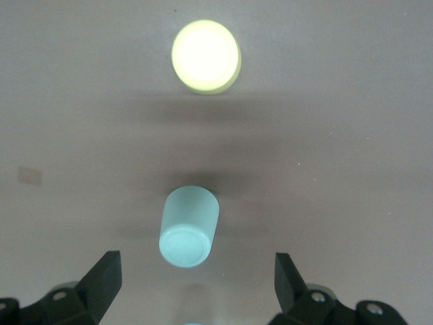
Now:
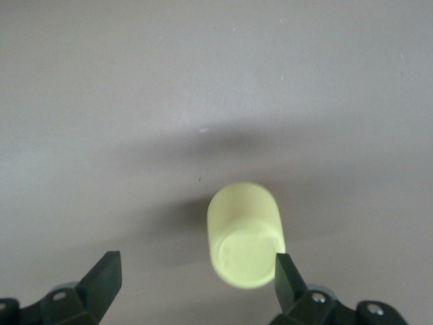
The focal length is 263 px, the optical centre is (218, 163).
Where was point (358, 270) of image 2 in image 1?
[296, 132]
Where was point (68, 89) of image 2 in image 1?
out of view
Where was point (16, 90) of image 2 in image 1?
out of view
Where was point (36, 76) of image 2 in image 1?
out of view
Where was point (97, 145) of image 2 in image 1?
out of view
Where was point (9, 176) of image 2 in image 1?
out of view
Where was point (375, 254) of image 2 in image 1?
[313, 120]
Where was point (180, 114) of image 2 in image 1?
out of view
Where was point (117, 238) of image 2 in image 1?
[86, 54]
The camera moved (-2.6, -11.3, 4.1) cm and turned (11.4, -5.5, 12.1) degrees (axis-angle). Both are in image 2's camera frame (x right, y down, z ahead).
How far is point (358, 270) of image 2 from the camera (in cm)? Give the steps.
In image 1: (296, 132)
Lens distortion: small
Corrected for the turn = (296, 132) rotated by (-11.4, 5.5, -12.1) degrees = (320, 165)
Disparity in y = 165 − 270 = -105 px
Pixels from centre = 165 − 163 = 2 px
Depth = (focal length × move down − pixels from centre × move ahead) ÷ disparity = (263 × (-11.3) − 2 × 4.1) ÷ (-105) = (-2971.9 − 8.2) ÷ (-105) = -2980.1 ÷ (-105) = 28.4 cm
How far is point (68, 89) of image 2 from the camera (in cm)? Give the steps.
In image 1: out of view, so can't triangulate
Depth ≈ 26.5 cm
